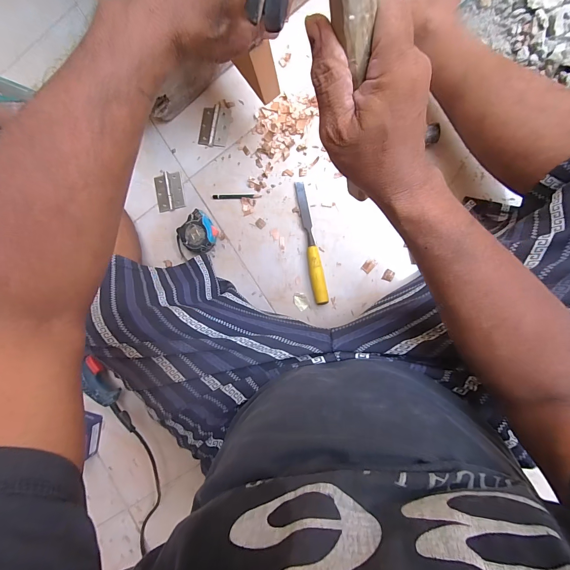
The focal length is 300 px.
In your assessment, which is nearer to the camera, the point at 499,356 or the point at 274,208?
the point at 499,356

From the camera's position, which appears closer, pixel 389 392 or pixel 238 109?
pixel 389 392

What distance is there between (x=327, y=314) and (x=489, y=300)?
33.5cm

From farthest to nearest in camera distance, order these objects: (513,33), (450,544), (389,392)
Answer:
(513,33)
(389,392)
(450,544)

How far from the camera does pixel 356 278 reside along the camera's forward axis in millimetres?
563

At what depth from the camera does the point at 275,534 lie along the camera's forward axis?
19.8 cm

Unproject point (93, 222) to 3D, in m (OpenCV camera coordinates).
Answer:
(-0.141, -0.046, 0.221)

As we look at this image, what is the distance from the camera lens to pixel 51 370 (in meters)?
0.201

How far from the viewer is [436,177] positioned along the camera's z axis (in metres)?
0.243

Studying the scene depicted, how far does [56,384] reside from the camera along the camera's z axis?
20.0cm

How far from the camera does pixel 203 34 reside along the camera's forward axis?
0.235 metres

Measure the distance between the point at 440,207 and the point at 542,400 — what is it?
177 millimetres

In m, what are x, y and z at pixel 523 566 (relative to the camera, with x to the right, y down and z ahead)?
(0.133, 0.157, 0.167)

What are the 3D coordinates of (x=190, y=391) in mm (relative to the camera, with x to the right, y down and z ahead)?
(-138, 155, 436)

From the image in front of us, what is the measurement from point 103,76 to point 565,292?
18.80 inches

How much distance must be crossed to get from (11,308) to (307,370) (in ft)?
0.895

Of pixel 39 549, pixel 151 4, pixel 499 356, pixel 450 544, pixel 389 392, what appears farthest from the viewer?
pixel 389 392

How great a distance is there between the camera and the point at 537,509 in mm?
200

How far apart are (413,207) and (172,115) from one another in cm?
57.3

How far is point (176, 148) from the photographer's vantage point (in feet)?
2.045

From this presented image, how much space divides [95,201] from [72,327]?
0.095 metres

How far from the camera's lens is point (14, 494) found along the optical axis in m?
0.157
